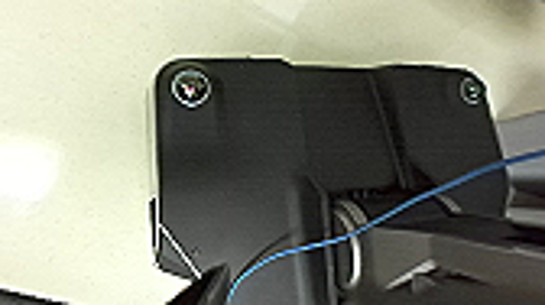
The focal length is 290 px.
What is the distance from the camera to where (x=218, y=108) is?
0.44 metres

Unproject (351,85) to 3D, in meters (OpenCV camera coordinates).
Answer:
(0.152, -0.128, 0.565)

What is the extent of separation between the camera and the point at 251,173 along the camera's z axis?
0.43 meters

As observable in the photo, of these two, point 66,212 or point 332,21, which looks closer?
point 66,212

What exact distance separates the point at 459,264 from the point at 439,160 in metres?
0.32

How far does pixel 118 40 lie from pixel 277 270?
62.8cm

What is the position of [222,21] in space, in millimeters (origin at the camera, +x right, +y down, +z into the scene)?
(-130, -343, 767)

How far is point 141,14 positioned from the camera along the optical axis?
27.87 inches

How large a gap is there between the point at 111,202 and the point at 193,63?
1.309 ft

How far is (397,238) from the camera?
0.32 meters

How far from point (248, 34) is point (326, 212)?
1.871 feet

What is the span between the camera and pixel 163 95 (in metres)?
0.42

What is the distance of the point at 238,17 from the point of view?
0.78 m

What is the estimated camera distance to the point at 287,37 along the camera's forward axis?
2.698 feet

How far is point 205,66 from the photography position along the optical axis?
0.45 metres

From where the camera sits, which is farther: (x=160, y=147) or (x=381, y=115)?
(x=381, y=115)

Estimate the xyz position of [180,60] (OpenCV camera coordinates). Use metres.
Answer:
(-0.137, -0.138, 0.438)

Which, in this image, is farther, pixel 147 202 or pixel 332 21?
pixel 332 21

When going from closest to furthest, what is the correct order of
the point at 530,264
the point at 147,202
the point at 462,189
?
the point at 530,264
the point at 462,189
the point at 147,202

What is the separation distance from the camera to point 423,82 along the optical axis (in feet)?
1.85

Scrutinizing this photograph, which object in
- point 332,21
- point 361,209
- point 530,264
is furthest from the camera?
point 332,21

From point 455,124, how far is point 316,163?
29.6cm

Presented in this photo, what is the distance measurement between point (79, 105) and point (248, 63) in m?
0.44
